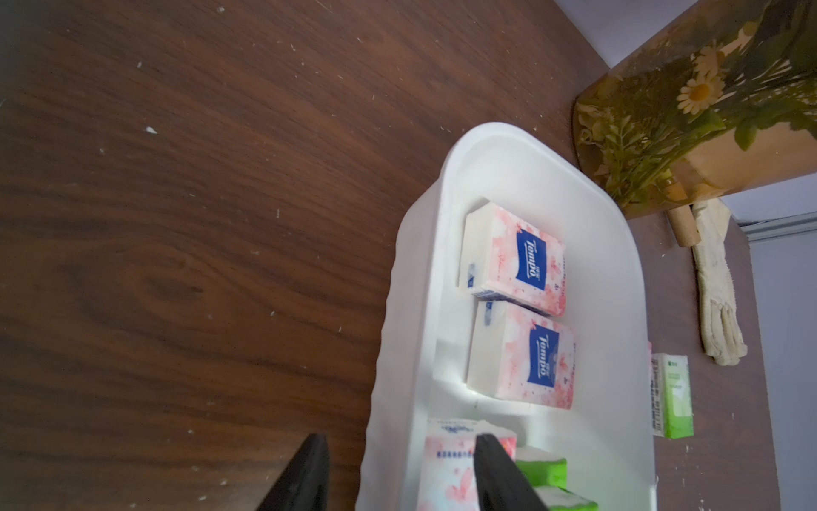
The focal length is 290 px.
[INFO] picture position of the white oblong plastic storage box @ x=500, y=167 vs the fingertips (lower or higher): higher
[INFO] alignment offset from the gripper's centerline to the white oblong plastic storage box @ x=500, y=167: right by 2.1 in / up by 2.6 in
